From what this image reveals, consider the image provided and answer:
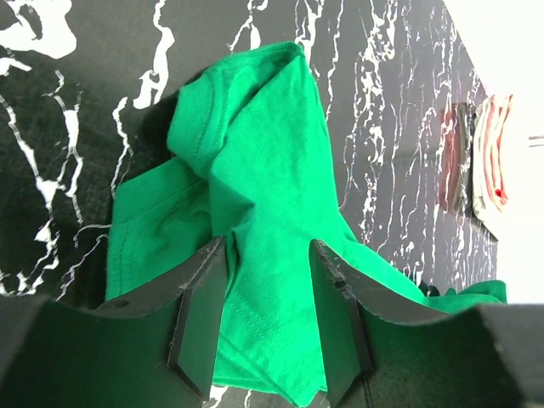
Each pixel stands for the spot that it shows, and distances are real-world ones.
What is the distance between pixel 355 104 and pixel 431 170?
0.21 m

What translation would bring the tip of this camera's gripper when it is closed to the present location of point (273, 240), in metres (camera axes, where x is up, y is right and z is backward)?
(0.000, 0.002, -0.042)

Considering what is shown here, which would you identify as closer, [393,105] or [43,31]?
[43,31]

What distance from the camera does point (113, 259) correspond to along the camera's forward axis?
0.16 meters

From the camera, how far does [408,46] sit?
428mm

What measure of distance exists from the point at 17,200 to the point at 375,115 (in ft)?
1.06

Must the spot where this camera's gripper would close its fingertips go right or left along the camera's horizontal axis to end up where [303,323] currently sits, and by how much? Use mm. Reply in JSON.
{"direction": "right", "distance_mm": 21}

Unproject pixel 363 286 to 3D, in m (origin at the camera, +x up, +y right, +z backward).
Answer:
(-0.022, 0.025, -0.093)

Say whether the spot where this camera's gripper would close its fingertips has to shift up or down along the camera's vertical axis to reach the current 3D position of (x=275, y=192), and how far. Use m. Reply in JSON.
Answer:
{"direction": "up", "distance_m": 0.028}

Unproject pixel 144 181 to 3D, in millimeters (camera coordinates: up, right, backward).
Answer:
(13, -67, -171)

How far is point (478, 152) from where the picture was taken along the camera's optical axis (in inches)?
24.00

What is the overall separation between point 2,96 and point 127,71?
0.06m

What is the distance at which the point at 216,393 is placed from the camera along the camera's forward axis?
205mm

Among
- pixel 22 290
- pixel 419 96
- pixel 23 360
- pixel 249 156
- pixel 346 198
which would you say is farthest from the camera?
pixel 419 96

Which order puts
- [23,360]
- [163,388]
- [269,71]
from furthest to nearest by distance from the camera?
[269,71] → [163,388] → [23,360]

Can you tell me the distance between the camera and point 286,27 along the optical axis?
10.28 inches

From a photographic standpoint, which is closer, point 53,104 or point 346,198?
point 53,104

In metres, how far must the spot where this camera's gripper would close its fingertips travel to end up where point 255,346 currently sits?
0.07

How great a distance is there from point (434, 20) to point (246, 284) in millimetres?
526

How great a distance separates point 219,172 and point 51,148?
76 millimetres

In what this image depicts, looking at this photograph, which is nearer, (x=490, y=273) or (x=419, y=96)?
(x=419, y=96)

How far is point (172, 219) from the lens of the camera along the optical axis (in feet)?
0.59

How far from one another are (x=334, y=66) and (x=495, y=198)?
1.443ft

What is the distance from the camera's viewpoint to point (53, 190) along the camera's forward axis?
148 mm

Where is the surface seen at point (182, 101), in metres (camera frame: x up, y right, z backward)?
(0.054, -0.047, -0.170)

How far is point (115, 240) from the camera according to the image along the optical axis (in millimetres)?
158

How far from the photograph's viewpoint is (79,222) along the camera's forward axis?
0.507 feet
